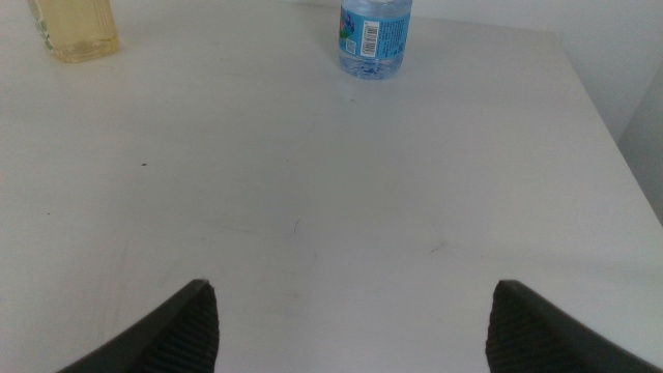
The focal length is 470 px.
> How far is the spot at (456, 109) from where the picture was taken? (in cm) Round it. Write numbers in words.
forty-four centimetres
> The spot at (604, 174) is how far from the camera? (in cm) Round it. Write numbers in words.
thirty-eight centimetres
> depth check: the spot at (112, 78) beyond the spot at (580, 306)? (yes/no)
yes
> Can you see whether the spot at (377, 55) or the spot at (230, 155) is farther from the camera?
the spot at (377, 55)
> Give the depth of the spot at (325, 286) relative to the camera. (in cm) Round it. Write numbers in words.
twenty-eight centimetres
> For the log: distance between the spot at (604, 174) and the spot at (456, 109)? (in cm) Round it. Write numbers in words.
thirteen centimetres
